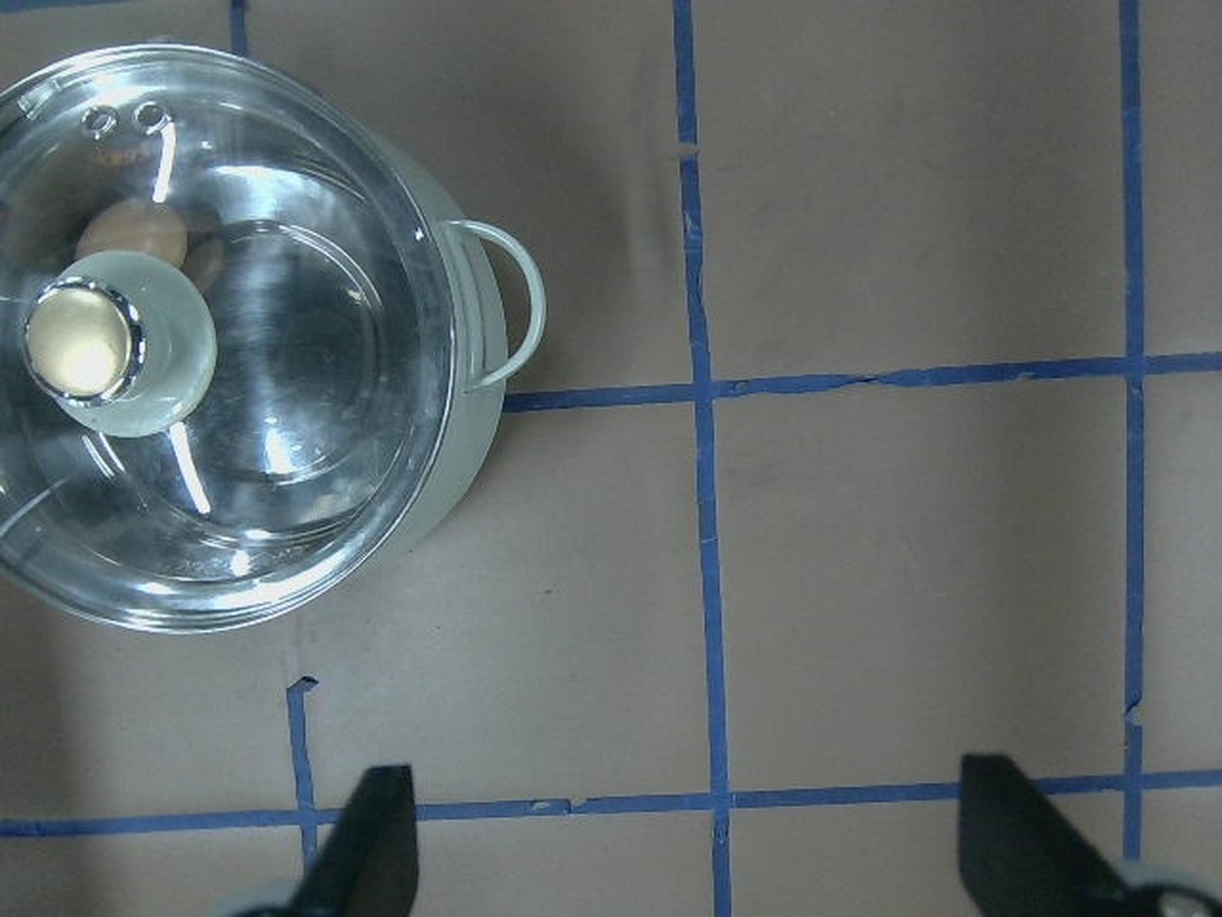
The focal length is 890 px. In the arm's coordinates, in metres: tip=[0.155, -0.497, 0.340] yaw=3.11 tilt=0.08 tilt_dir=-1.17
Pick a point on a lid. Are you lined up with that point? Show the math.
Lid: pixel (188, 161)
Spot straight below the gripper: (660, 538)
Gap right in the image ~ -0.221 m
Gap up in the image ~ 0.195 m
Image right, in the arm's axes = (cos(yaw), sin(yaw)) = (cos(3.11), sin(3.11)) = (-1.000, 0.032)
Image up, in the arm's axes = (-sin(yaw), cos(yaw)) = (-0.032, -1.000)
Move = gap right * image right + gap up * image up = -0.221 * (-1.000, 0.032) + 0.195 * (-0.032, -1.000) = (0.215, -0.202) m
Goal = tip + move = (0.155, -0.497) + (0.215, -0.202) = (0.370, -0.699) m
Length of the move = sqrt(0.215**2 + (-0.202)**2) = 0.295 m
Lined up (within 0.02 m)? 0.295 >= 0.02, so no
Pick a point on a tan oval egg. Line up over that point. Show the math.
Tan oval egg: pixel (138, 224)
Spot straight below the gripper: (660, 538)
Gap right in the image ~ -0.250 m
Gap up in the image ~ 0.168 m
Image right, in the arm's axes = (cos(yaw), sin(yaw)) = (cos(3.11), sin(3.11)) = (-1.000, 0.032)
Image up, in the arm's axes = (-sin(yaw), cos(yaw)) = (-0.032, -1.000)
Move = gap right * image right + gap up * image up = -0.250 * (-1.000, 0.032) + 0.168 * (-0.032, -1.000) = (0.245, -0.176) m
Goal = tip + move = (0.155, -0.497) + (0.245, -0.176) = (0.400, -0.673) m
Length of the move = sqrt(0.245**2 + (-0.176)**2) = 0.302 m
Lined up before the move (within 0.02 m)? 0.302 >= 0.02, so no
